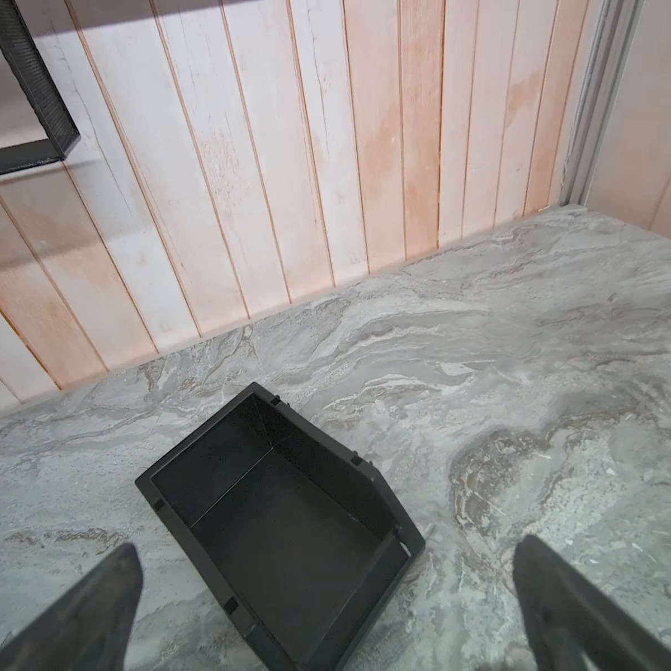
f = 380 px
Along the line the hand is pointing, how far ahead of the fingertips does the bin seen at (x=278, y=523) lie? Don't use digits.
sixteen centimetres
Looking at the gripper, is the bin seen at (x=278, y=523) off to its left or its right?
left
